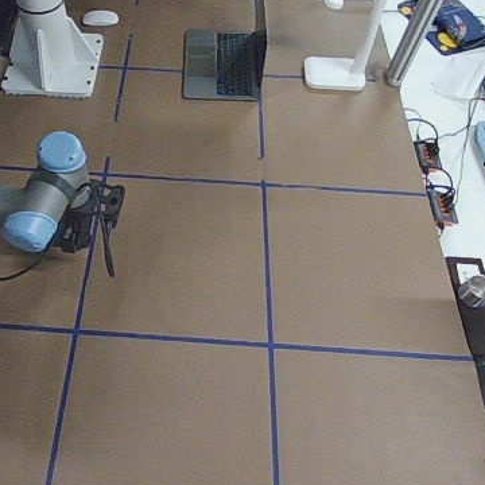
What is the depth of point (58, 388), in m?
0.960
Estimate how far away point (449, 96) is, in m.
1.566
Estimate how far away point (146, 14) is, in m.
1.634
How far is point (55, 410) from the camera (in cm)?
93.7
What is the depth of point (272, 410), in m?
0.937
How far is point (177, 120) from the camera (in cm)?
136.0
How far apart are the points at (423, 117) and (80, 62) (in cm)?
103.9
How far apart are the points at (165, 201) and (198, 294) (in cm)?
25.2
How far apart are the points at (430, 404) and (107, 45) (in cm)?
125.2
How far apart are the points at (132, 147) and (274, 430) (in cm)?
74.0
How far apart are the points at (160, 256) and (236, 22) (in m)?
0.885
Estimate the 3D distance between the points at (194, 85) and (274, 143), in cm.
29.2
